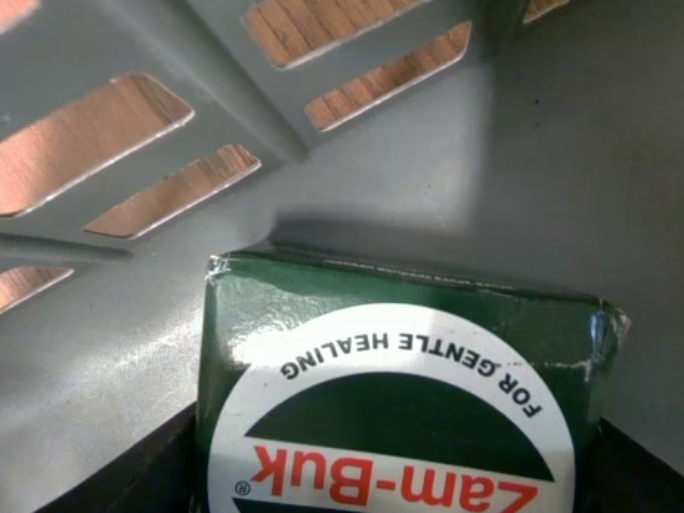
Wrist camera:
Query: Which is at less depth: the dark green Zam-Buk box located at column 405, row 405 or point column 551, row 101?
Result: The dark green Zam-Buk box located at column 405, row 405
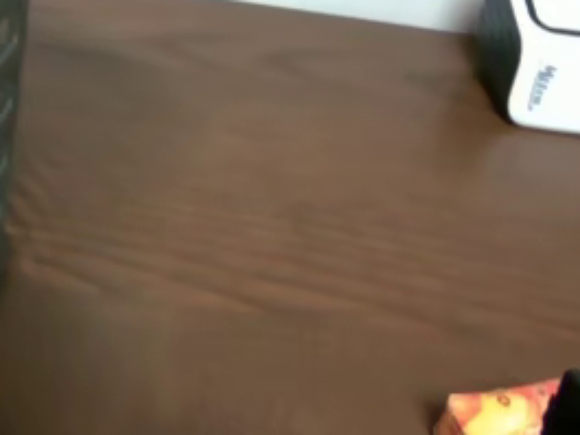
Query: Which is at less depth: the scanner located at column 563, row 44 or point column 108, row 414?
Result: Point column 108, row 414
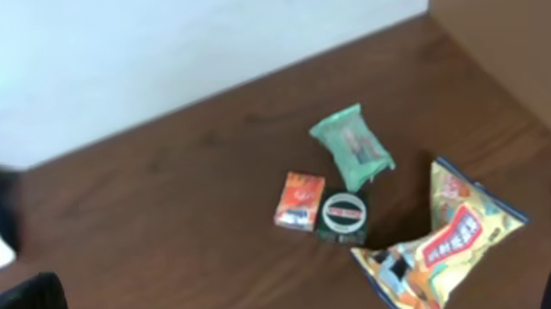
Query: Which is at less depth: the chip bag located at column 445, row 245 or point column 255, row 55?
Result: The chip bag located at column 445, row 245
